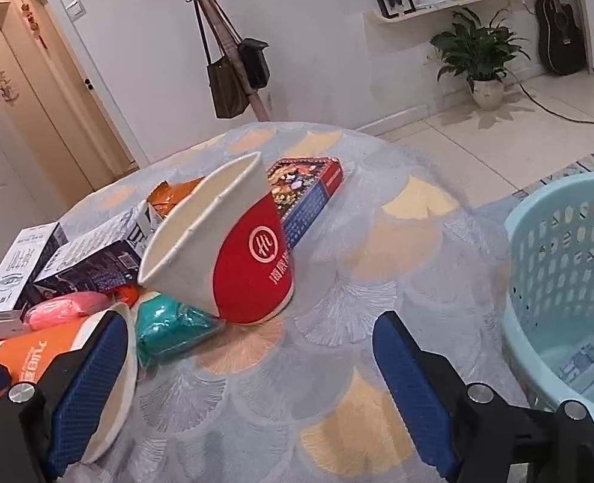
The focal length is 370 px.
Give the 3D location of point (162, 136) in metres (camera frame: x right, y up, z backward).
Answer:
(-0.668, 0.529, -1.718)

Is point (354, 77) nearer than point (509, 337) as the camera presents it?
No

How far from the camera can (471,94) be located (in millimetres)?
1821

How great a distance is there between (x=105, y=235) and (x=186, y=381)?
13.7 centimetres

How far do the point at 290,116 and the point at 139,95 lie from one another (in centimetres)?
75.7

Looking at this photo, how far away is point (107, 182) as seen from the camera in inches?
120.62

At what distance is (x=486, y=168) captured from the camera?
1382mm

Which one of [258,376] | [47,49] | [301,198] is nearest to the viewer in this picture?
[258,376]

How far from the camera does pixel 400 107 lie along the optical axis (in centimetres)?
183.7

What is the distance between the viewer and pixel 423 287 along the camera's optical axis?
0.186 meters

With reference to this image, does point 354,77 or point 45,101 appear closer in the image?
point 354,77

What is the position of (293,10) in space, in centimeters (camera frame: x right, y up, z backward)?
(1.0, 106.3, -147.7)

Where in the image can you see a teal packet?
(172,326)

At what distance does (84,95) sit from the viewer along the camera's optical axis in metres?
2.712

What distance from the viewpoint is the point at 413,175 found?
256 millimetres

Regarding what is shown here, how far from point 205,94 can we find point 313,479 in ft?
5.774

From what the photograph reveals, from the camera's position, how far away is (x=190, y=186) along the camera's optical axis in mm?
350

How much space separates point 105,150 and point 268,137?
3160 mm
